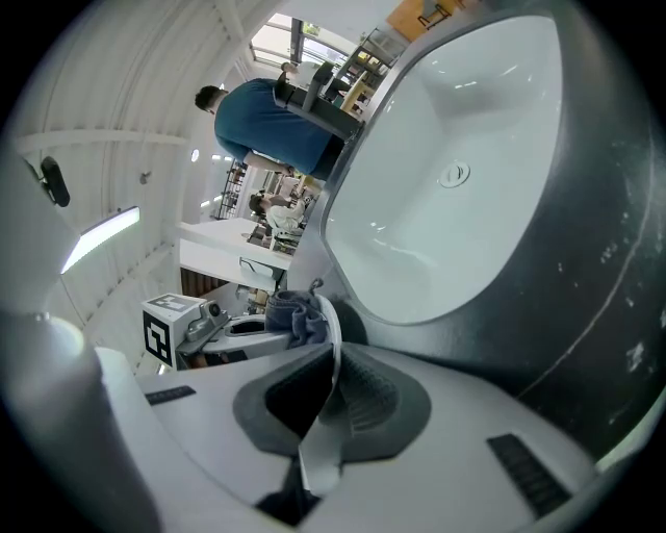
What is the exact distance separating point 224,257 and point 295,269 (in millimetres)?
3677

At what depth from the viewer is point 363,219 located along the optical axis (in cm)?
28.4

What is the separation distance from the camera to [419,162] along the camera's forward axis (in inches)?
9.92

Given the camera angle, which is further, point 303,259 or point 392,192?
point 303,259

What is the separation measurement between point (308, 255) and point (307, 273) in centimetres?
4.5

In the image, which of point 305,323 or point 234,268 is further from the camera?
point 234,268

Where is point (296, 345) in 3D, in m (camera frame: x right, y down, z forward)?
(-0.043, 0.087, 0.158)

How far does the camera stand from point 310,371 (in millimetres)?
77

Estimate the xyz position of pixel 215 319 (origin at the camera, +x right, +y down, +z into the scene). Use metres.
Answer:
(-0.162, 0.072, 0.177)

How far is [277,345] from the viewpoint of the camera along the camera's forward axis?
155 millimetres

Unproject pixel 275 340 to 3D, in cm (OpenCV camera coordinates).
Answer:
(-6.5, 8.1, 15.4)

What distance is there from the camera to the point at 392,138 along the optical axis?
244 mm

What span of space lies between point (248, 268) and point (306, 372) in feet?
12.574

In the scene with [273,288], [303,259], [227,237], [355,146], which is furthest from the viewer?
[273,288]

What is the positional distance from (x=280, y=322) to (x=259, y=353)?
41mm

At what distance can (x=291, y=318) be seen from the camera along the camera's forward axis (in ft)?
0.528

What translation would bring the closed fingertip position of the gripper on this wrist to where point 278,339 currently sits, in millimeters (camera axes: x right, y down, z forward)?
(-55, 28, 50)

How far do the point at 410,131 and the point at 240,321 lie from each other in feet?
1.460

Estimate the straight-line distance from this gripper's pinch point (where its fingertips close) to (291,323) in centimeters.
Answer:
7.0

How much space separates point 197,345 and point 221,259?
3.836 metres

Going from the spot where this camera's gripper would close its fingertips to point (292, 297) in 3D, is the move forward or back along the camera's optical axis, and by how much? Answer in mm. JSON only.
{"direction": "forward", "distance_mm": 65}

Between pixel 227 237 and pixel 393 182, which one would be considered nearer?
pixel 393 182

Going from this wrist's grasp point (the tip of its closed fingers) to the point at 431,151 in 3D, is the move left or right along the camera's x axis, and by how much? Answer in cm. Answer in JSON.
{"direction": "right", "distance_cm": 19.6}

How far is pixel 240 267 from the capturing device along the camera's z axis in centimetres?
329.7

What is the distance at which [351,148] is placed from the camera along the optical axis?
274mm

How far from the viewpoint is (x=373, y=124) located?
0.238 metres

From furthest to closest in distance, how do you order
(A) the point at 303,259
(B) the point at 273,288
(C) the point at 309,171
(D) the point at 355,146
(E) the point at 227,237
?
(B) the point at 273,288 → (E) the point at 227,237 → (C) the point at 309,171 → (A) the point at 303,259 → (D) the point at 355,146
